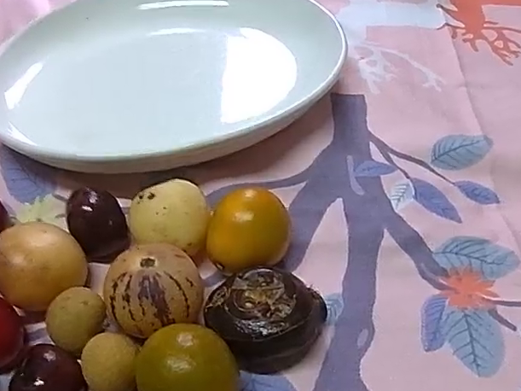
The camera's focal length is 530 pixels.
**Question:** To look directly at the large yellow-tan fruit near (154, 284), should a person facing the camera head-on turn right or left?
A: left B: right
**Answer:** B

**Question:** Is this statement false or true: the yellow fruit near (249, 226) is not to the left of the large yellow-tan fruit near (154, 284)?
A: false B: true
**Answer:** B

